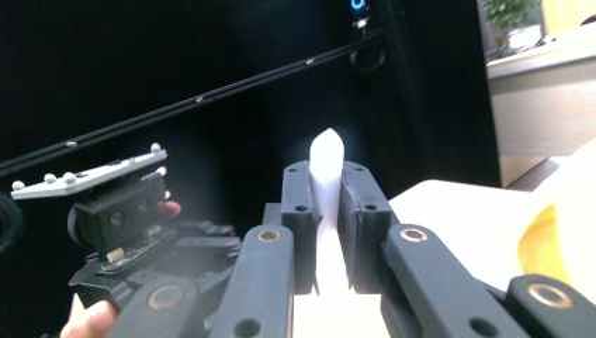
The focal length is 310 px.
Which is farther out, the spot at pixel 103,151 or the spot at pixel 179,245? Reply in plain English.
I think the spot at pixel 103,151.

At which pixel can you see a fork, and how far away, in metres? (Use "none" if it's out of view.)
none

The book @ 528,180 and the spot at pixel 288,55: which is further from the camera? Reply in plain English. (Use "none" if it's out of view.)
none

Find any strip and give the pixel. (Use "none" if it's out of view.)
326,196

